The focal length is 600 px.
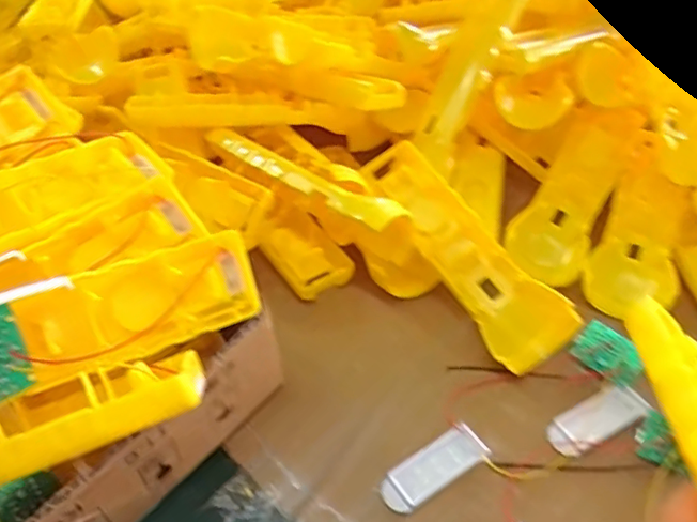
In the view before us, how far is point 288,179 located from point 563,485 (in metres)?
0.23

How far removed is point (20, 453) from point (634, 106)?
433 millimetres

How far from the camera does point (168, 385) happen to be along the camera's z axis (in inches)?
8.84

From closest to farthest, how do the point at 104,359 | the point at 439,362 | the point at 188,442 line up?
the point at 104,359, the point at 188,442, the point at 439,362

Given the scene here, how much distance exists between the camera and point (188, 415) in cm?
27.3

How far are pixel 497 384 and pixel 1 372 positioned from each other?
24.7 centimetres

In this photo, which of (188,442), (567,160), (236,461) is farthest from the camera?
(567,160)

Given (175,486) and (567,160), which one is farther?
(567,160)

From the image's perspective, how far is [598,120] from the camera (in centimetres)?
44.2

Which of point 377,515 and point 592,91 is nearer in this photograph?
point 377,515

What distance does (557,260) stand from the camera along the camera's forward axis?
40.3cm

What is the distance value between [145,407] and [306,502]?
114mm

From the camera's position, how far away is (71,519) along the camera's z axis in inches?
9.28

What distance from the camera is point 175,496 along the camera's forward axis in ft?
0.99

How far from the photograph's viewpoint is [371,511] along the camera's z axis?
0.969 feet

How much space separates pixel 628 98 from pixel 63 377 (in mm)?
407

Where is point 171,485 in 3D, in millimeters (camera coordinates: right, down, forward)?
(-87, 110, 296)

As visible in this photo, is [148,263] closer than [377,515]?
Yes

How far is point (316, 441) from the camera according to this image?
0.32m

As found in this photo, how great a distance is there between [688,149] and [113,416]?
1.283ft

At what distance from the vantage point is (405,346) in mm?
367

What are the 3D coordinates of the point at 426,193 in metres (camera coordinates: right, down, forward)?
(0.050, -0.044, 0.393)

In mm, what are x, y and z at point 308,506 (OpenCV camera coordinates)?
(-20, 122, 300)
